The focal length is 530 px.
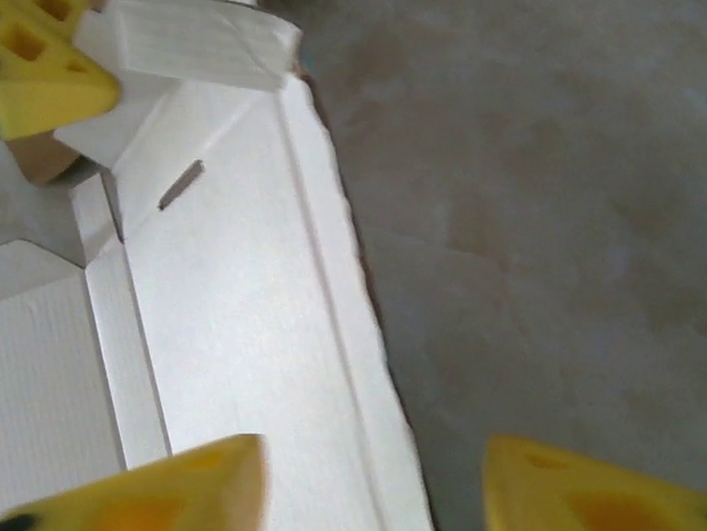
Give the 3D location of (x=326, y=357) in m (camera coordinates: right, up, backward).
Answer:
(-0.006, -0.022, -0.126)

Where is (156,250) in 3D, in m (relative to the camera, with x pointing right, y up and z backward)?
(-0.075, 0.006, -0.201)

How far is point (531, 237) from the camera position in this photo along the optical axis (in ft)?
0.82

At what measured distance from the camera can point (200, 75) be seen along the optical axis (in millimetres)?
115

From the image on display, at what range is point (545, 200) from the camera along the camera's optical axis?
256mm

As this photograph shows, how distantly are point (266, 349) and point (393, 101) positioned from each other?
19.6 centimetres

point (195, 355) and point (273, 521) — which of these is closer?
point (273, 521)

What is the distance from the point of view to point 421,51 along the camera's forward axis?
1.001 ft

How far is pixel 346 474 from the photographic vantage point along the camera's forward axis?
0.410 ft

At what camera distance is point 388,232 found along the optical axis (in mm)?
271

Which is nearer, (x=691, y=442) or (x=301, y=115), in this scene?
(x=301, y=115)

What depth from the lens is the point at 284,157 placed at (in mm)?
131

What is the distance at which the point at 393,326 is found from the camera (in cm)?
25.4

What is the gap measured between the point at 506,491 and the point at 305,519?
0.08 meters

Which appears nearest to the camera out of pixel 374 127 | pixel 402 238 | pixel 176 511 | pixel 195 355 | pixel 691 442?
pixel 176 511

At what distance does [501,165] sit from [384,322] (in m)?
0.10

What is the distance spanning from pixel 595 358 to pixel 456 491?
84 mm

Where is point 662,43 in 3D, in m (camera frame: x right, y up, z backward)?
(0.164, 0.118, -0.269)

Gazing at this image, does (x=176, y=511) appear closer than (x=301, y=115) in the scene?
Yes

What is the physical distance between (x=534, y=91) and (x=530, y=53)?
2.5 centimetres

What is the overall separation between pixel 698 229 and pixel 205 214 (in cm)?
21.5

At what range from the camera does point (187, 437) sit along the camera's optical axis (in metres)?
0.20

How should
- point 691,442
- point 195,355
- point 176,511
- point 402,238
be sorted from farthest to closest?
point 402,238
point 691,442
point 195,355
point 176,511
